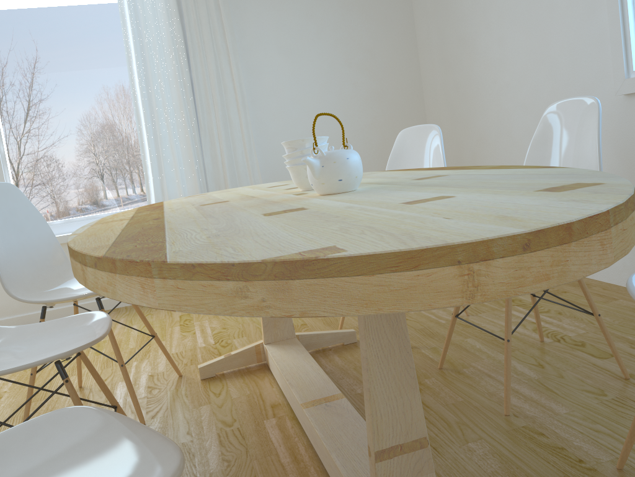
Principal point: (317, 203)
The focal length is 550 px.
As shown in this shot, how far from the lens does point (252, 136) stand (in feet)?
12.5

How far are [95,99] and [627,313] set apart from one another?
332 cm

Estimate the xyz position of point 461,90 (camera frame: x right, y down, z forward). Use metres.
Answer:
(0.98, -0.77, 3.71)

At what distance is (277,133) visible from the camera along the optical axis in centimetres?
394

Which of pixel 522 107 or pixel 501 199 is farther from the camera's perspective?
pixel 522 107

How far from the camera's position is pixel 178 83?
3626mm

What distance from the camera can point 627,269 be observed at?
2.59 metres

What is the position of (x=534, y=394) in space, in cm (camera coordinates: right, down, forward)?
(68, 59, 171)

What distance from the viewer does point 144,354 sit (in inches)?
104

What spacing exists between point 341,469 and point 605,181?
2.87ft

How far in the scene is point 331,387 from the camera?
5.74 ft

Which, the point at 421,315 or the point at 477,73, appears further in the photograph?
the point at 477,73

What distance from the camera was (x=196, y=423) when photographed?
1846 millimetres

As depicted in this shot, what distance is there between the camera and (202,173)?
3.69 metres

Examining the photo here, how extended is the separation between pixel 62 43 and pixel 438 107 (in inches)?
104

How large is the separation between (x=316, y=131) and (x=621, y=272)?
86.3 inches

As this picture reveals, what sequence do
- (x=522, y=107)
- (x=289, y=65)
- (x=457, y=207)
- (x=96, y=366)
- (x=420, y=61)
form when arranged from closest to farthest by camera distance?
(x=457, y=207) → (x=96, y=366) → (x=522, y=107) → (x=289, y=65) → (x=420, y=61)

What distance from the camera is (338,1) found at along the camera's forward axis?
4.01 m

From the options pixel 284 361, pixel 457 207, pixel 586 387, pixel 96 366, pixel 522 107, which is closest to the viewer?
pixel 457 207

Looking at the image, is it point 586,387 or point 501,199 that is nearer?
point 501,199

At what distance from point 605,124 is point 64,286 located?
248 cm

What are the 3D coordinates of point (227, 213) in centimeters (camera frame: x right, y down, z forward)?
(-21, 2, 128)

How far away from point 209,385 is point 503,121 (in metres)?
2.29
